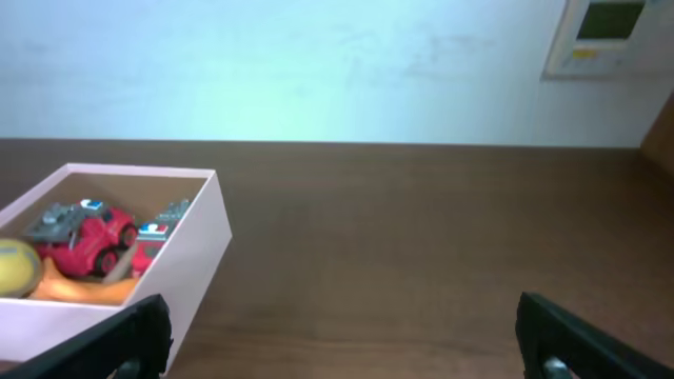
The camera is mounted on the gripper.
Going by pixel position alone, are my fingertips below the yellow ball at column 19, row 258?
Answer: Yes
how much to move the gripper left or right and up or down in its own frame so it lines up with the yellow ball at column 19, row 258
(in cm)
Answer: Left 28.7 centimeters and down 11.5 centimeters
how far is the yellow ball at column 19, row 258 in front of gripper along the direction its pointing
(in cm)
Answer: About 18.0 centimeters
